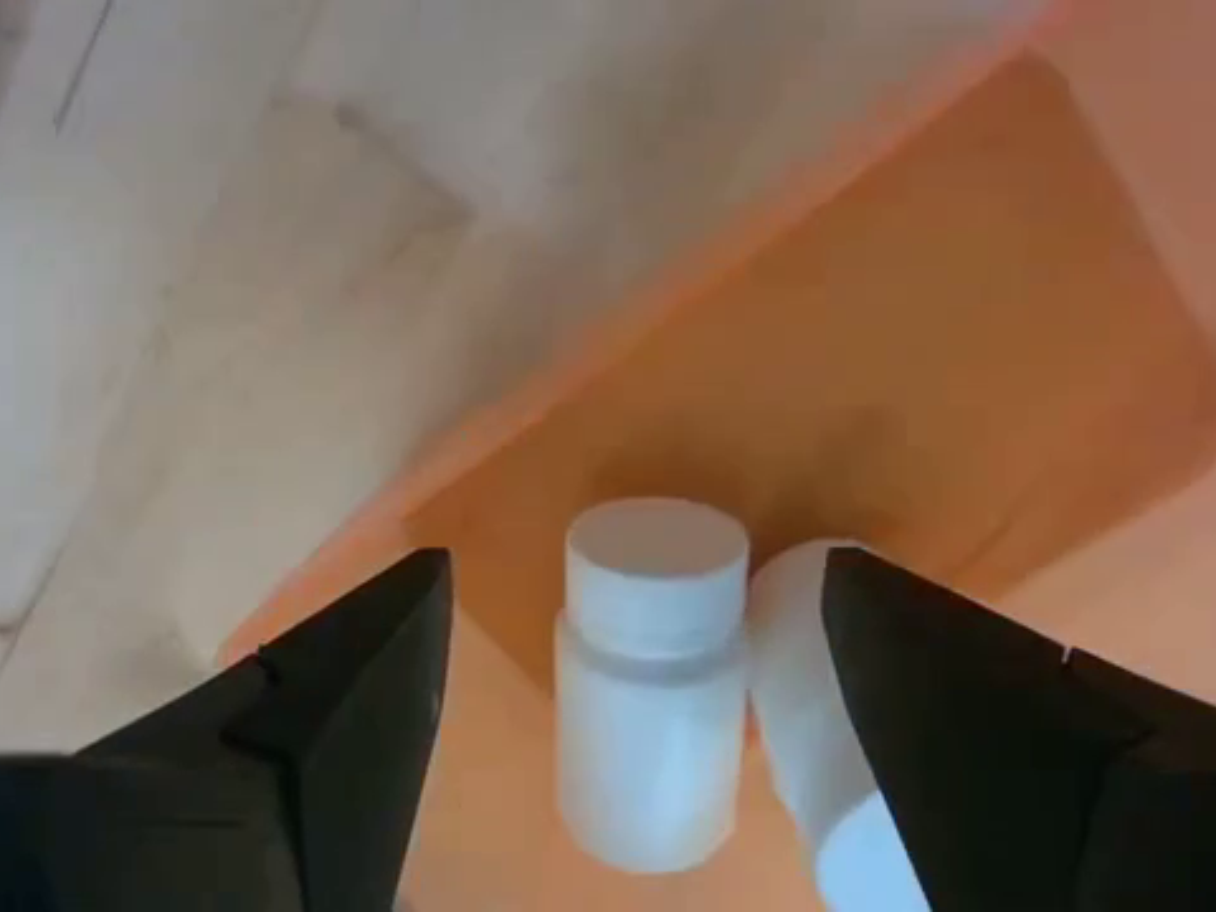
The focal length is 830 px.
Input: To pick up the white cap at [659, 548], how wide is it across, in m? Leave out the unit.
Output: 0.033
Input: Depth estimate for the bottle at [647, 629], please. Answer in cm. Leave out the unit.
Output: 14.8
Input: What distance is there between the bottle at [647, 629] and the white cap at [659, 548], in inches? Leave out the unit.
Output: 0.6
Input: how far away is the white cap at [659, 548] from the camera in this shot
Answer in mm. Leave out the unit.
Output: 154
